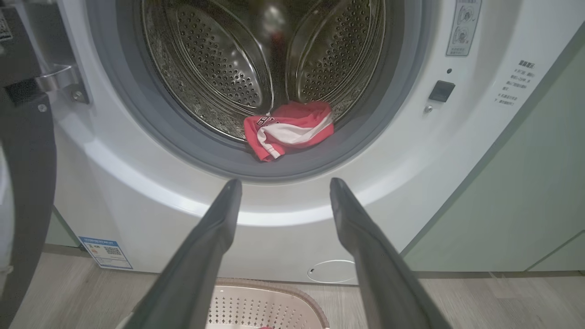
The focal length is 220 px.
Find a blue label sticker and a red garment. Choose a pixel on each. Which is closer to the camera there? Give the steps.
Blue label sticker: at (104, 249), depth ≈ 43.0 cm
Red garment: at (299, 126), depth ≈ 36.2 cm
Comparison: 36.2 < 43.0
Answer: red garment
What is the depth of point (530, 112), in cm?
27.9
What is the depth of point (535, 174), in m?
0.35
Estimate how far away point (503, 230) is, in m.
0.46
